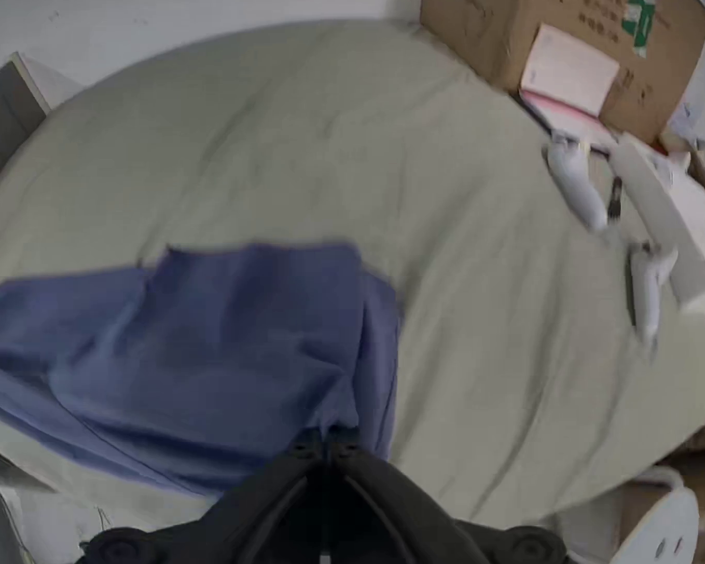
Q1. Where along the depth axis is the spot at pixel (303, 519), counting from the camera?
Options: 0.069m | 0.123m | 0.038m
A1. 0.069m

Q2. the depth at the spot at pixel (273, 486)?
Options: 0.064m | 0.090m
A2. 0.064m

Q3. Identify whichever of the spot at pixel (280, 563) and the spot at pixel (407, 130) lies farther from the camera.
Options: the spot at pixel (407, 130) | the spot at pixel (280, 563)
A3. the spot at pixel (407, 130)

Q4. Please give distance of the spot at pixel (280, 563) from the spot at pixel (303, 519).
Options: 0.028m | 0.017m
A4. 0.017m

Q5. Who's farther from the camera here, the spot at pixel (402, 62) or the spot at pixel (363, 107)?
Options: the spot at pixel (363, 107) | the spot at pixel (402, 62)
A5. the spot at pixel (402, 62)

Q6. If I'm looking through this camera, how far away is the spot at pixel (410, 349)?
Options: 0.122m | 0.195m
A6. 0.195m

Q7. I'd like to know the distance between the spot at pixel (407, 130) and the spot at pixel (363, 107).
Options: 0.179m | 0.116m | 0.049m | 0.075m
A7. 0.075m

